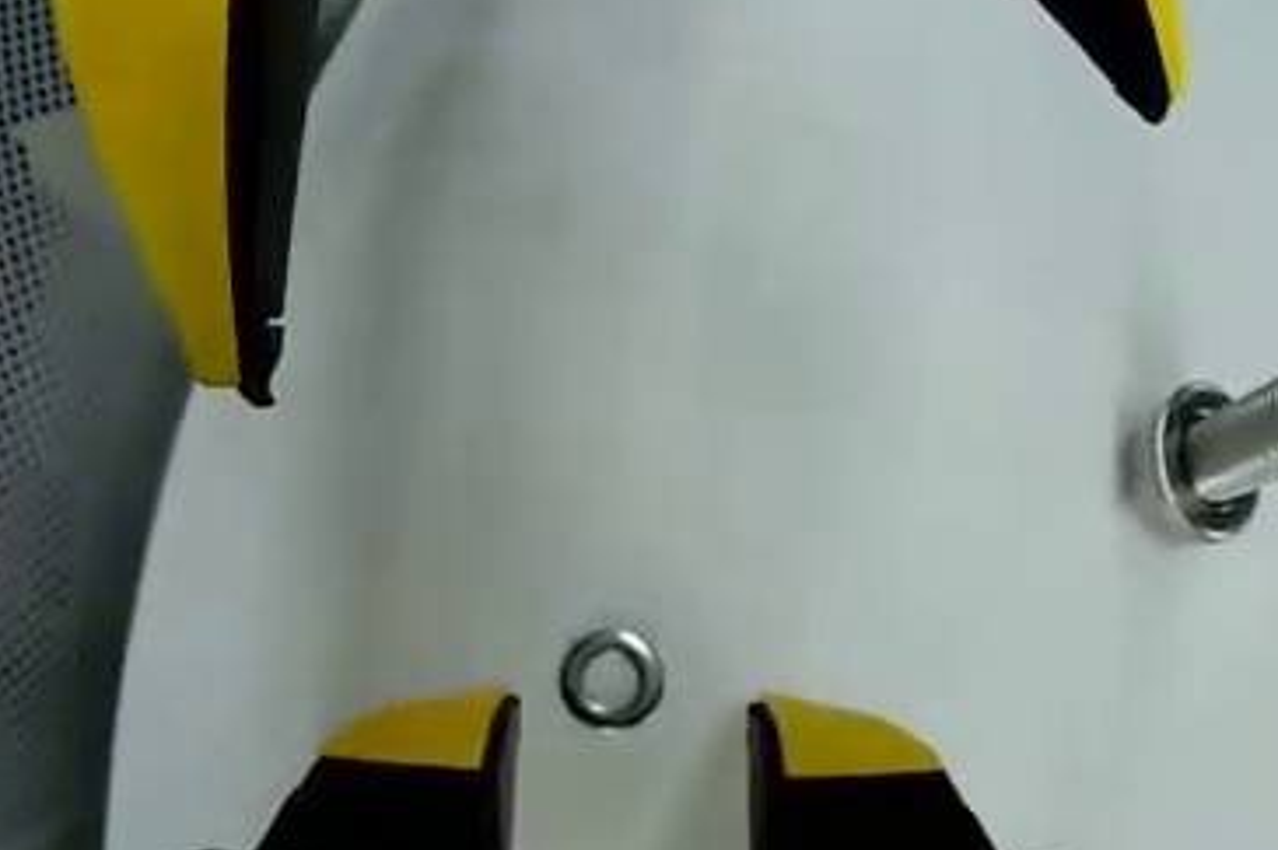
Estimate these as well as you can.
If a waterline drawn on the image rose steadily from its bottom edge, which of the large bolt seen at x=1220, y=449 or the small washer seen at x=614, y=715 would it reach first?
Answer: the small washer
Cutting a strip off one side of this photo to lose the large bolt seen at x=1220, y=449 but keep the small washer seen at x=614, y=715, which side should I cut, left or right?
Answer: right
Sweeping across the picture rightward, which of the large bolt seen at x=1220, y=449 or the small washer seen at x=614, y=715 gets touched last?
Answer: the large bolt
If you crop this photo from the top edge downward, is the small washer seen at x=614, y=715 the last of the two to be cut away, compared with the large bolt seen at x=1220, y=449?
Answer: yes
